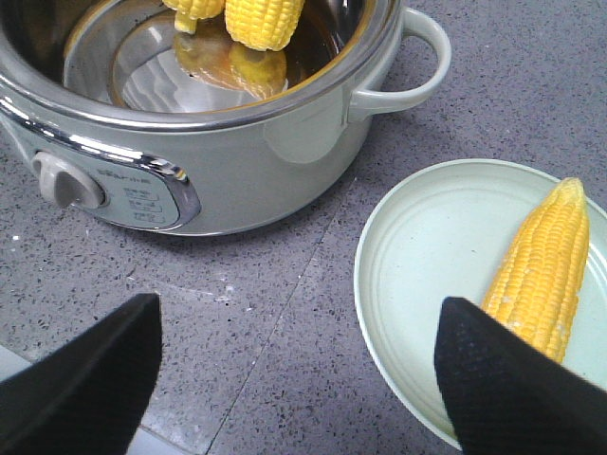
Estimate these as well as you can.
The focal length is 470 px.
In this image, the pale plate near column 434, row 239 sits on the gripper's right.
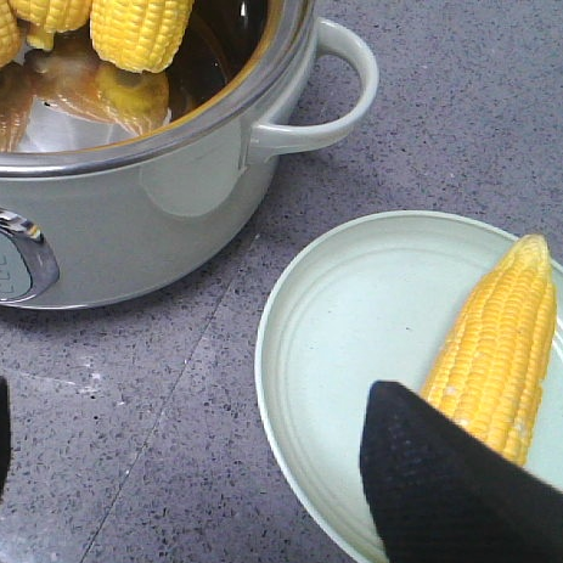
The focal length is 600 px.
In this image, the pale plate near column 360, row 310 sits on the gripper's right.
